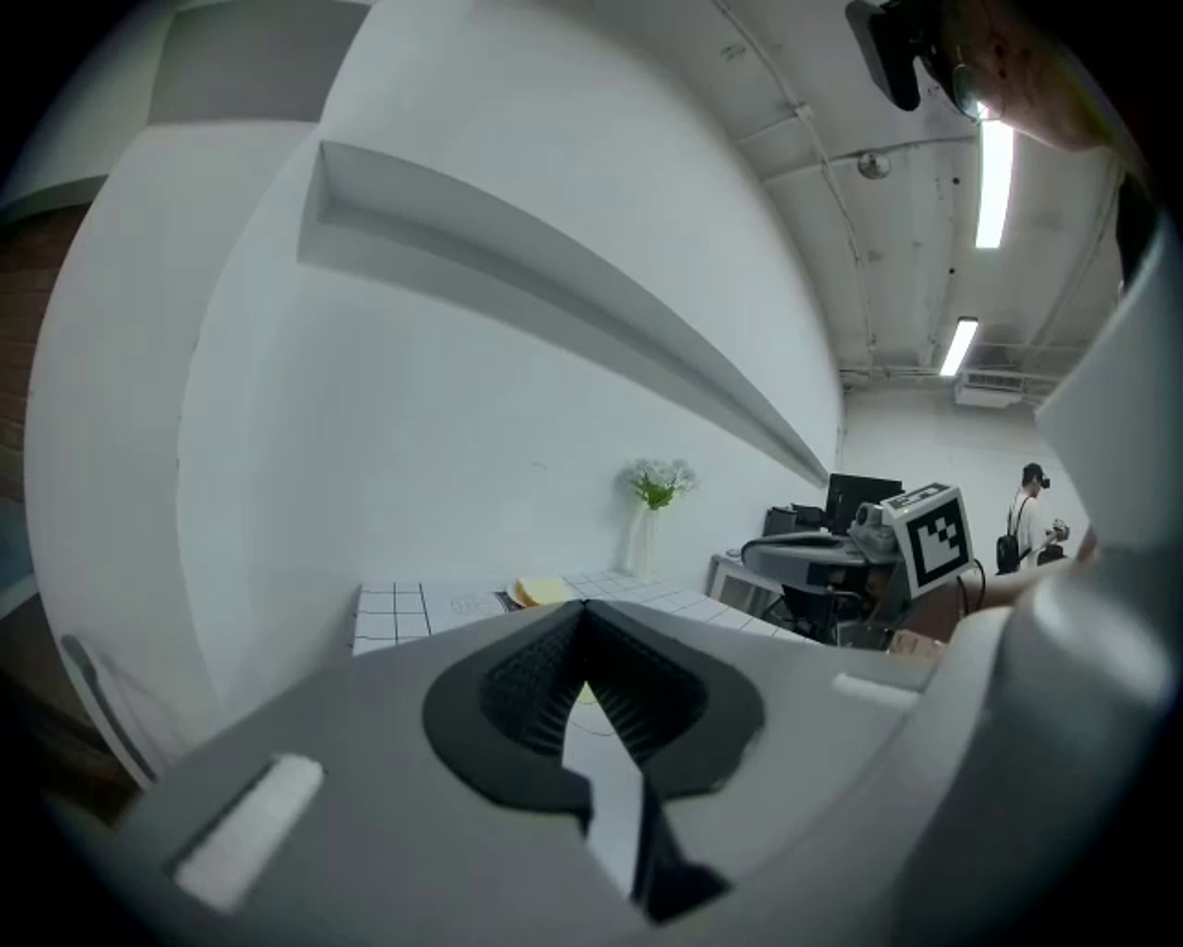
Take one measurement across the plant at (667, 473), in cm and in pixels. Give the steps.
Actual size ≈ 15.7 cm
Edge pixels: (637, 492), (684, 463)
Size in the image = √((684 − 637)² + (492 − 463)²) = 55 px
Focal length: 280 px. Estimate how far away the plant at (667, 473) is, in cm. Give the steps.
Depth = focal length × actual size / size in the image = 280 × 15.7 / 55 = 79.9 cm
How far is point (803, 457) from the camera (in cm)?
209.3
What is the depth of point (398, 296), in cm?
41.1
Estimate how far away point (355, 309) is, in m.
0.37
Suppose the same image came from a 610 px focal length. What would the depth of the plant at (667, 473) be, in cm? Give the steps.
Depth = focal length × actual size / size in the image = 610 × 15.7 / 55 = 174.1 cm
